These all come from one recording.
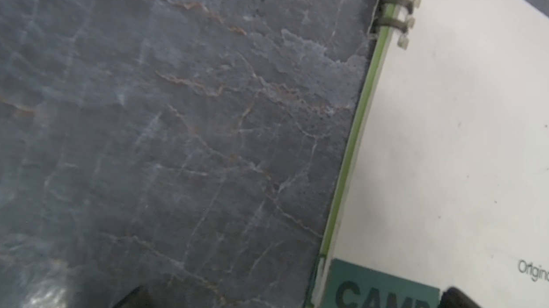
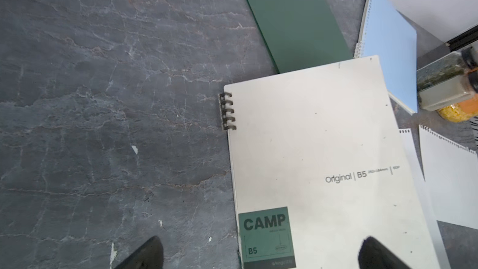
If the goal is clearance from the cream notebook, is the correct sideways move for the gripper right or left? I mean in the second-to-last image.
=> left
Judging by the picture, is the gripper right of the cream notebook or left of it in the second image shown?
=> left
